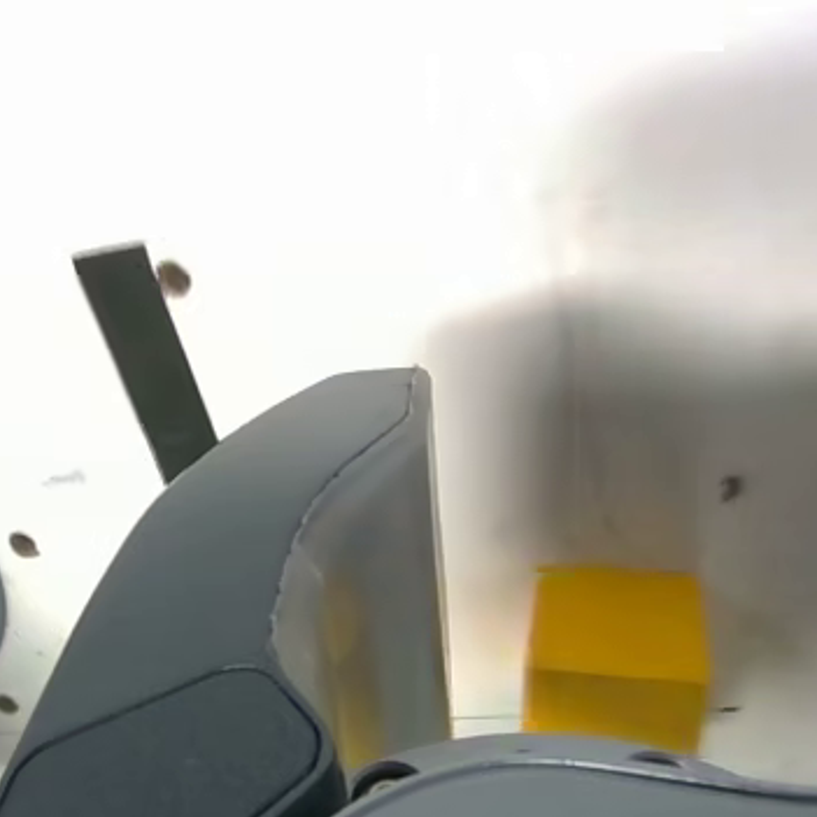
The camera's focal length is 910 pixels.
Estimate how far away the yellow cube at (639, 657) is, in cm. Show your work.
Actual size ≈ 3.9 cm
Endpoints: (529, 646), (710, 665)
Size in the image = √((710 - 529)² + (665 - 646)²) = 182 px
Distance from the camera = focal length × actual size / size in the image = 910 × 3.9 / 182 = 19.5 cm
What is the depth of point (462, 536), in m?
0.234
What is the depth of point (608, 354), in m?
0.203
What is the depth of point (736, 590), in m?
0.227
